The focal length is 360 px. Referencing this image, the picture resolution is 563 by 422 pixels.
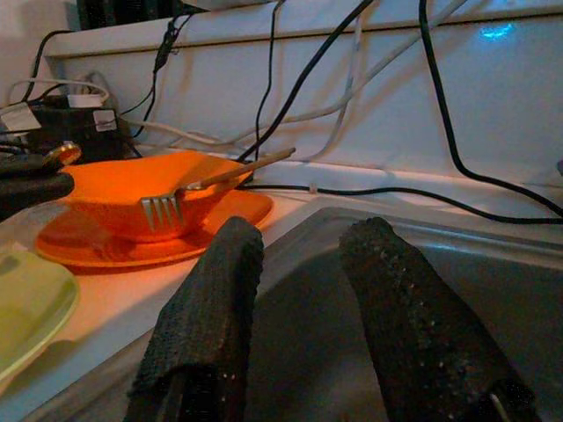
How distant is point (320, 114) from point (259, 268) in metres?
0.324

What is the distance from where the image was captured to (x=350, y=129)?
43.0cm

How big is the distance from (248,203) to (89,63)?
489mm

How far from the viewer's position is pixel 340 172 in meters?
0.451

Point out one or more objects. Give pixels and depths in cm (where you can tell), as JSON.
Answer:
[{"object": "flat orange plate", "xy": [230, 212]}, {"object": "shallow orange plastic bowl", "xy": [132, 204], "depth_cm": 27.0}]

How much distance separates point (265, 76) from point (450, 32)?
0.219 m

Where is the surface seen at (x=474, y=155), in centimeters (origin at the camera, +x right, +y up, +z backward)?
(20.6, 5.4, -36.8)

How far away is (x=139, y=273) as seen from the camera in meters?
0.282

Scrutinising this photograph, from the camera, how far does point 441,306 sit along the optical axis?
0.065 metres

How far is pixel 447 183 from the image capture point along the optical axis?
0.386m

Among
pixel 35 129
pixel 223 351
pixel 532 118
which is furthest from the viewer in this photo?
pixel 35 129

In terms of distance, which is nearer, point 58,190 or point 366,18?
point 58,190

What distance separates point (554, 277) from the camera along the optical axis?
29.0cm

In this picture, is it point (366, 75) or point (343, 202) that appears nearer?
point (366, 75)

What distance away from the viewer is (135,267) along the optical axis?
0.957ft

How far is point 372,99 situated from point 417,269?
14.18 inches

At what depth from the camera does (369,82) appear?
0.393 m

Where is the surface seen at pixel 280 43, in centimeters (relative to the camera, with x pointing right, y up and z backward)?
(0.2, 20.4, -44.0)
